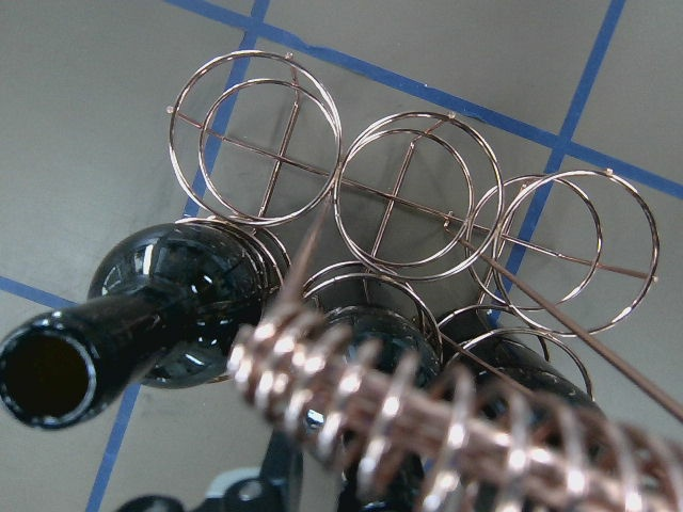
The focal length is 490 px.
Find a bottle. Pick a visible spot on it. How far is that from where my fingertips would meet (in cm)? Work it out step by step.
Where the fingertips would meet: at (381, 438), depth ≈ 16.0 cm
Bottle: at (172, 293), depth ≈ 18.4 cm
Forward = object depth - fingertip depth = 18.4 - 16.0 = 2.4 cm
Right of the fingertips ≈ -7.6 cm
Down from the fingertips ≈ -4.5 cm
Straight-line distance = √(forward² + right² + down²) = √(2.4² + (-7.6)² + (-4.5)²) = 9.2 cm
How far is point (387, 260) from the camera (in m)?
0.364
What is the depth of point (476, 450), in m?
0.124
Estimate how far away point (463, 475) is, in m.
0.127
